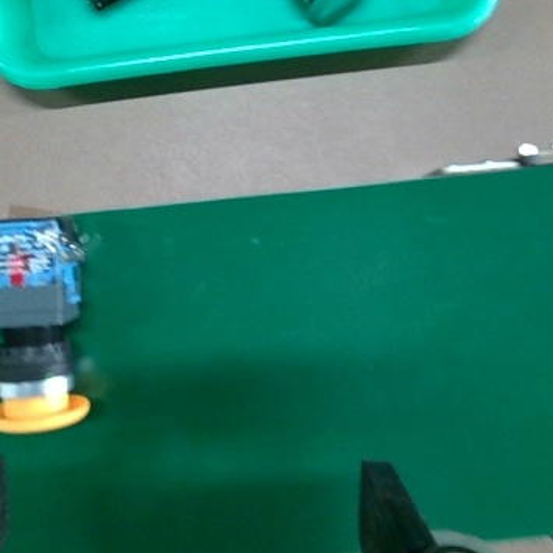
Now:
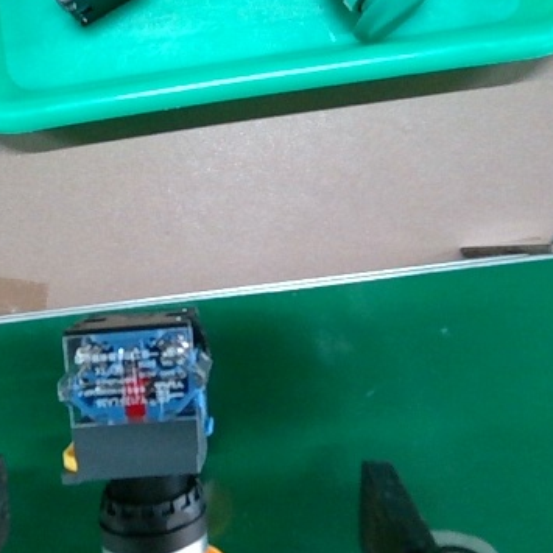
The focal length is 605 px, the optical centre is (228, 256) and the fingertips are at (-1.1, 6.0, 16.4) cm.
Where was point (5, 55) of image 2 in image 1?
[35, 30]
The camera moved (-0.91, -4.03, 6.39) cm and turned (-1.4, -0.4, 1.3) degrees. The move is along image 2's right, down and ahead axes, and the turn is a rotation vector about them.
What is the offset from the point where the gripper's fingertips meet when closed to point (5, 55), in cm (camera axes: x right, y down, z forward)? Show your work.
In image 1: (35, 30)
Lens distortion: small
Without the rotation = (35, 30) rotated by (1.4, 0.4, -1.3) degrees = (33, 18)
Parallax in y = 18 - 55 = -37 px
Pixels from centre = 18 - 256 = -238 px
Depth = (focal length · move down - pixels from centre · move ahead) / parallax = (605 · (-4.03) - (-238) · 6.39) / (-37) = (-2438.15 - (-1520.82)) / (-37) = -917.33 / (-37) = 24.8 cm
Right of the camera ≈ -9.3 cm
Down from the camera ≈ -8.4 cm
Offset = (right, down, depth) - fingertips = (-9.3, -8.4, 24.8) - (-1.1, 6.0, 16.4) = (-8.2, -14.4, 8.4) cm
Is that point where the fingertips would close? no
